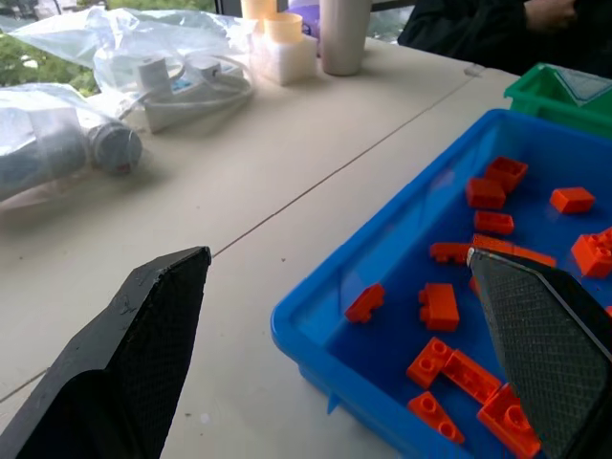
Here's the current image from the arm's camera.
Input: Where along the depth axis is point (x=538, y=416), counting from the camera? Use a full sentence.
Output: Along the camera's viewing axis, point (x=538, y=416) is 7.0 centimeters out.
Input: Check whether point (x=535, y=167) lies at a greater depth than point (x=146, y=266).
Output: yep
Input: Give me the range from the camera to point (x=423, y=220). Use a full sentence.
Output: In camera coordinates, point (x=423, y=220) has a depth of 30.6 centimeters.
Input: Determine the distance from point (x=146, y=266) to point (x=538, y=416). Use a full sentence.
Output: The straight-line distance between point (x=146, y=266) and point (x=538, y=416) is 8.1 centimeters.
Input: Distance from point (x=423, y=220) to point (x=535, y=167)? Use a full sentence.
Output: From point (x=535, y=167) to point (x=423, y=220) it is 16.7 centimeters.
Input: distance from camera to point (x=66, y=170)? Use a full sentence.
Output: Looking through the camera, point (x=66, y=170) is about 33.2 centimeters away.
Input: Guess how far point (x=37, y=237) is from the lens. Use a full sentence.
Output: Point (x=37, y=237) is at a depth of 30.7 centimeters.
